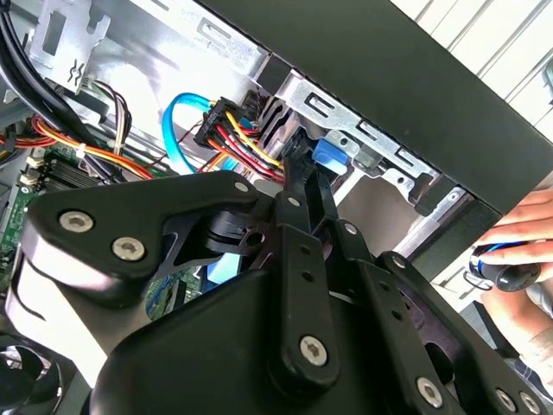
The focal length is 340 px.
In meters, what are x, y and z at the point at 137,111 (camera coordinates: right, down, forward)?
(-0.122, -0.083, 0.300)

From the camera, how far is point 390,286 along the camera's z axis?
0.096 metres

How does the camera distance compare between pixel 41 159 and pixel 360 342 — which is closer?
pixel 360 342

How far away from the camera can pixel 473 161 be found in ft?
0.474

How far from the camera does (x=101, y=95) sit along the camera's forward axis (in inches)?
11.24

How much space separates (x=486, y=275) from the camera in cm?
37.6

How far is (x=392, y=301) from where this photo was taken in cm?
8.9

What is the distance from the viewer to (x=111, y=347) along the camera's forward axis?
63 mm

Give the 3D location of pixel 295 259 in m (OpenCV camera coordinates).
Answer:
(0.005, 0.014, 0.087)

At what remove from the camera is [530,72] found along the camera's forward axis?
30.0 cm

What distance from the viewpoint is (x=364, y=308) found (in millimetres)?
90

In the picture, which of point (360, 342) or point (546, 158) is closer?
point (360, 342)

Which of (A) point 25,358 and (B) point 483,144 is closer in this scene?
(B) point 483,144

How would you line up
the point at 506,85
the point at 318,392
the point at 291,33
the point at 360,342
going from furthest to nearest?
1. the point at 506,85
2. the point at 291,33
3. the point at 360,342
4. the point at 318,392

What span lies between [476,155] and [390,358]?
0.108m

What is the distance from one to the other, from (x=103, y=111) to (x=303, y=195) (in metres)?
0.242

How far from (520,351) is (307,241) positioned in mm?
676

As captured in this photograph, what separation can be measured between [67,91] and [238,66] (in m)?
0.227

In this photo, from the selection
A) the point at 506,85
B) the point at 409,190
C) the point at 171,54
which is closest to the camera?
the point at 409,190

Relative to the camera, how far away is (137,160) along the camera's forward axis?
0.321 meters

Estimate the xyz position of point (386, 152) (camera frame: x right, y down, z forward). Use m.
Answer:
(0.048, -0.023, 0.146)

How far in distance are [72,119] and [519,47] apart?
353 millimetres

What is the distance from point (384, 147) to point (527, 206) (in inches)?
11.26
